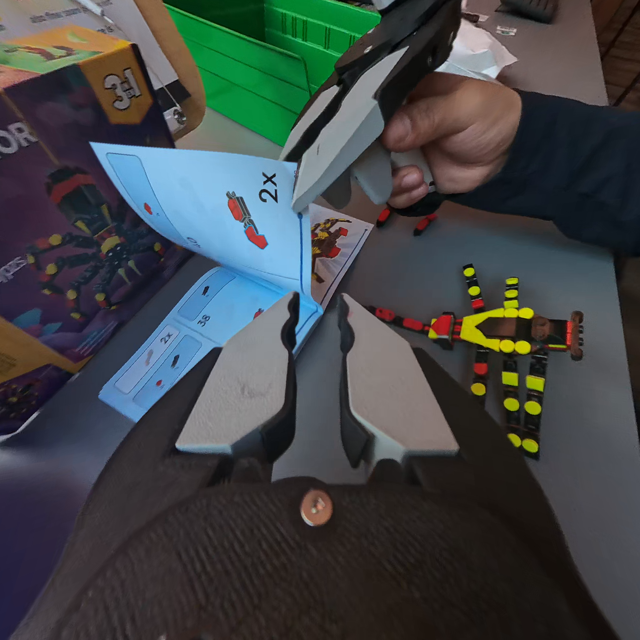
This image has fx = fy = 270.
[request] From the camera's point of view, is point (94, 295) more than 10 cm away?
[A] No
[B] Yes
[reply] [B]
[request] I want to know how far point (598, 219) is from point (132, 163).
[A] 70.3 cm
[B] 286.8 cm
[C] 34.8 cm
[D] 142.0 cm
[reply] [C]
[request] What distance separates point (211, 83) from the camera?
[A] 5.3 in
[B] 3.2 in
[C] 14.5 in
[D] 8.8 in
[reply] [C]
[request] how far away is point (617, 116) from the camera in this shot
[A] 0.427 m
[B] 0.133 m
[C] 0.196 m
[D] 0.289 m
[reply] [C]
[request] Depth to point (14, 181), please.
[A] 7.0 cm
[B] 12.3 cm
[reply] [B]
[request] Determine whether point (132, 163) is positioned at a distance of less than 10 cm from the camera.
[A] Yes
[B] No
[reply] [B]
